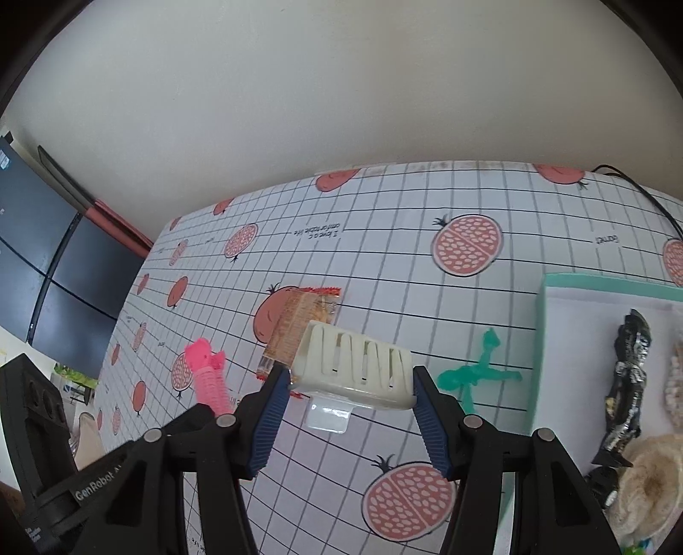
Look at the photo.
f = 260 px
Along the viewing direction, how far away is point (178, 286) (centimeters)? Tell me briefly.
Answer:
The image puts point (178, 286) at a depth of 42.5 cm.
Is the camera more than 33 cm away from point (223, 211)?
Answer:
yes
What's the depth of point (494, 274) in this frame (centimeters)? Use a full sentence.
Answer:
The distance between the camera and point (494, 274) comes out to 18.6 cm.
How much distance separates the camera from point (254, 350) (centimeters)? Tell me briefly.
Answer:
The range from the camera to point (254, 350) is 26.3 cm.
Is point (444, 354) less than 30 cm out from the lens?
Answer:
yes
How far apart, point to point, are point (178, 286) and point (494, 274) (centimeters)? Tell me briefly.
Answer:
As the crow flies, point (178, 286) to point (494, 274) is 49.8 cm.
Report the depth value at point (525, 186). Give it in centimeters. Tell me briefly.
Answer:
In camera coordinates, point (525, 186) has a depth of 20.2 cm.
